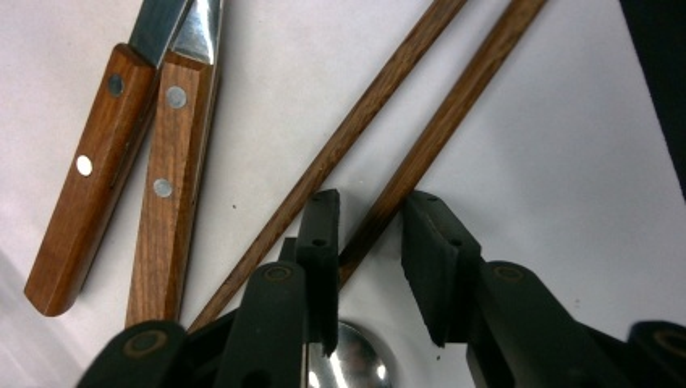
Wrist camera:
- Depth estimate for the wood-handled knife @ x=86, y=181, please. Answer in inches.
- 4.1 in
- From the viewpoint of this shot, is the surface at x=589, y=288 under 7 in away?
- yes
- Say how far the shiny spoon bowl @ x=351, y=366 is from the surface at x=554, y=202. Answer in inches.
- 3.3 in
